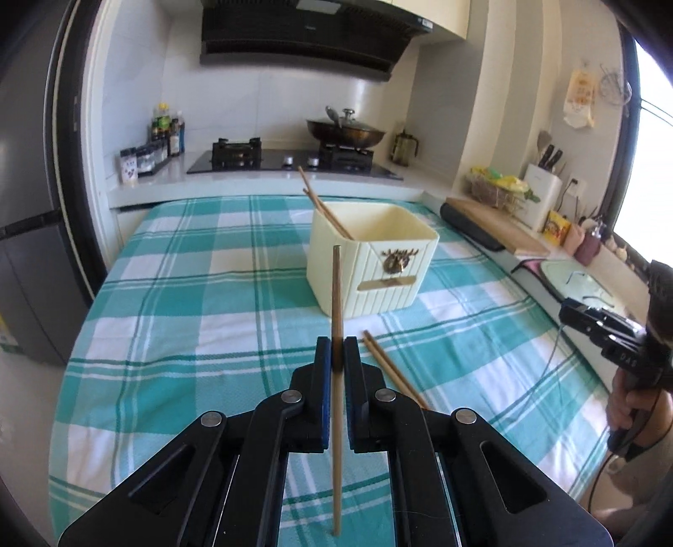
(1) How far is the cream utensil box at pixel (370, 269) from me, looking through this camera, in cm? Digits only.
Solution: 31.8
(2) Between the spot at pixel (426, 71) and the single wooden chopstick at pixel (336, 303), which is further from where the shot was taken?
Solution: spot at pixel (426, 71)
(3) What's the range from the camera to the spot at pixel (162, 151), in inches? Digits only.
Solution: 28.7
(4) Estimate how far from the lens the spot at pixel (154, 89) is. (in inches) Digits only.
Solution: 26.1
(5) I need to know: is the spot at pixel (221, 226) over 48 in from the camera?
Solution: no
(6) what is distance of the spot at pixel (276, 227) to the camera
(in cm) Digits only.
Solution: 55.9
